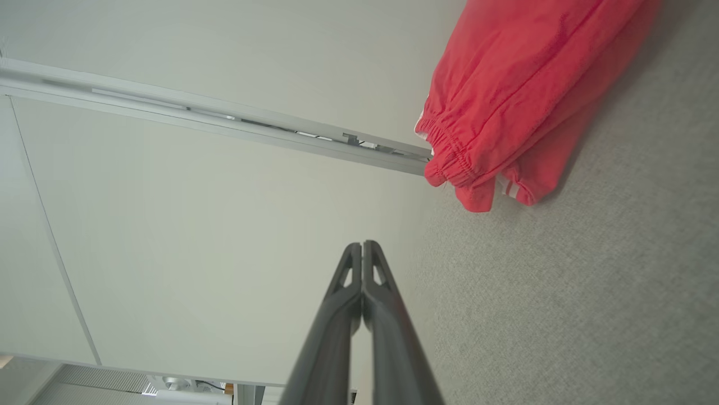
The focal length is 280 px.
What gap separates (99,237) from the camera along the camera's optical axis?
73.5cm

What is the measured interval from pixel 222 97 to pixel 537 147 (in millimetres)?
636

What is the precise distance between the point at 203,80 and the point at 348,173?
14.57 inches

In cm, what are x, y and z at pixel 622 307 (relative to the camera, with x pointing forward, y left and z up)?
(12.5, -12.5, -3.9)

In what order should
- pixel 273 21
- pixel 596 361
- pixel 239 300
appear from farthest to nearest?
pixel 239 300 → pixel 273 21 → pixel 596 361

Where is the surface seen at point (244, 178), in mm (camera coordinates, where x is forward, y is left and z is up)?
(679, 282, 117)

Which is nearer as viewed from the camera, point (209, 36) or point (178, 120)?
point (209, 36)

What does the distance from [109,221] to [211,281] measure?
0.303 m

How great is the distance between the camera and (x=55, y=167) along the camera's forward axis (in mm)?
635

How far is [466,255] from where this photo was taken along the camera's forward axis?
0.849ft

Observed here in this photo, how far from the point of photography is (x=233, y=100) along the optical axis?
1.971 feet

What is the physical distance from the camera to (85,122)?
0.598m

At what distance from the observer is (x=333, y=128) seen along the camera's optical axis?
25.12 inches

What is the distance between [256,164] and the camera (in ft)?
2.183

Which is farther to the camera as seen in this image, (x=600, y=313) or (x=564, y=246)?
(x=564, y=246)

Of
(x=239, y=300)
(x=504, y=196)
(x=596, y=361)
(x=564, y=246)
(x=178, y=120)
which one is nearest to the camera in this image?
(x=596, y=361)

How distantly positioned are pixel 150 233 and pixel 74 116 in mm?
312

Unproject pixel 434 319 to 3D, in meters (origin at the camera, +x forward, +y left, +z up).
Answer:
(0.298, -0.082, -0.102)

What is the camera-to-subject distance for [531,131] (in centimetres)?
15.5

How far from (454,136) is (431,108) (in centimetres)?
8.1

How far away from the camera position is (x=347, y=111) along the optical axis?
620 millimetres

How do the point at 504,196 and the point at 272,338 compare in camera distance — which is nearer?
the point at 504,196
